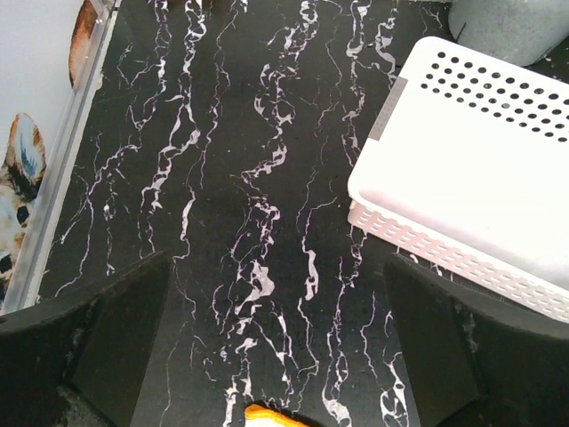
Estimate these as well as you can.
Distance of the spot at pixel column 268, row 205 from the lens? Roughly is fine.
Somewhere near 0.39 m.

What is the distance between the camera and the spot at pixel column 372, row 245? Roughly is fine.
Its depth is about 0.38 m.

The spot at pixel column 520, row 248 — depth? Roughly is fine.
0.37 m or so.

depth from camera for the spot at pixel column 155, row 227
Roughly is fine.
Maybe 0.39 m.

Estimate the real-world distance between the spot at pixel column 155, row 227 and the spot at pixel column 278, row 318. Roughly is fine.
Estimated: 0.17 m.

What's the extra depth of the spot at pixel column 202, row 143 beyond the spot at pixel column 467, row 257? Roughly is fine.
Around 0.11 m deeper.

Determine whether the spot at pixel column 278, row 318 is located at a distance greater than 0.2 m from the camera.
yep

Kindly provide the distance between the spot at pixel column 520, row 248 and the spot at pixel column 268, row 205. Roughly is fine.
Around 0.28 m.

